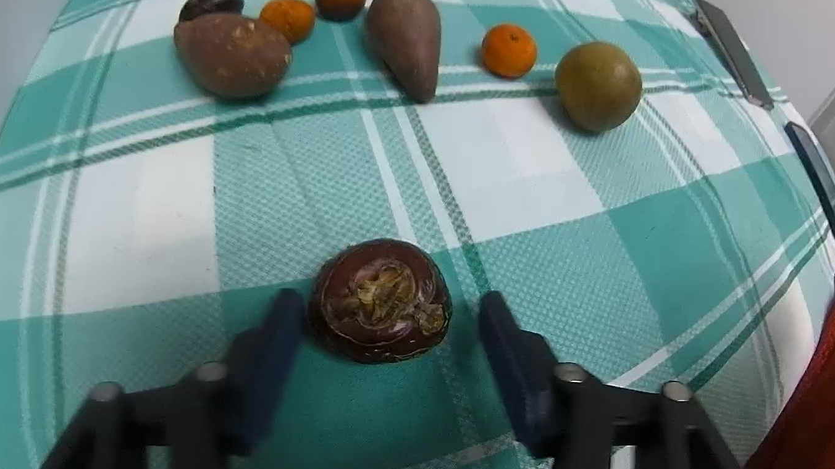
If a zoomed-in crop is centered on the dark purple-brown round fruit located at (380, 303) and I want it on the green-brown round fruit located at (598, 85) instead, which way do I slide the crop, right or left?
Right.
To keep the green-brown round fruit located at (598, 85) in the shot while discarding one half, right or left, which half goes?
Left.
